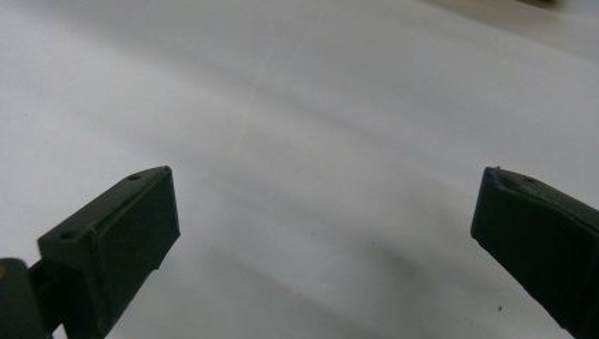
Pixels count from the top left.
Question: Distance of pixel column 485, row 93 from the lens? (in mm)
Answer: approximately 154 mm

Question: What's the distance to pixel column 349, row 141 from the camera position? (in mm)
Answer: approximately 136 mm

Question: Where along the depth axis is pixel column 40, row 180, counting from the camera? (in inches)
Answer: approximately 4.7 in

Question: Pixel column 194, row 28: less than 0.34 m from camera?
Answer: yes

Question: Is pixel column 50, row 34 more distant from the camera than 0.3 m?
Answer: no

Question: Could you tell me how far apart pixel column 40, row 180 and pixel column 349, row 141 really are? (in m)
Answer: approximately 0.125 m

